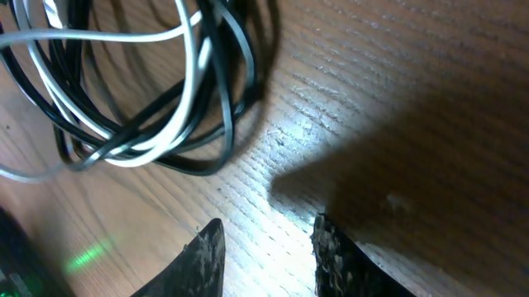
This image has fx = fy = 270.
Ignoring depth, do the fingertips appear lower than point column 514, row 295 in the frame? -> No
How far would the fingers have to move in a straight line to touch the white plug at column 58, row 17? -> Roughly 0.152 m
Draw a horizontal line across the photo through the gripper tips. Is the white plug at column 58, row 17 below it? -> No
